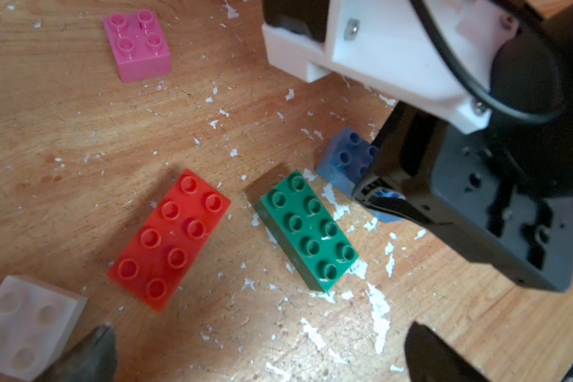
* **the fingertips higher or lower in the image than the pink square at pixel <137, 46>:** lower
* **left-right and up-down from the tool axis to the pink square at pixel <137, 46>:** 7.3 cm left and 7.2 cm up
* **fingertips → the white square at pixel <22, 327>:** 10.5 cm
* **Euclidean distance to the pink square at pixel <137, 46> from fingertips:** 16.7 cm
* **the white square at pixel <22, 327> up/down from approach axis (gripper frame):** 2.3 cm down
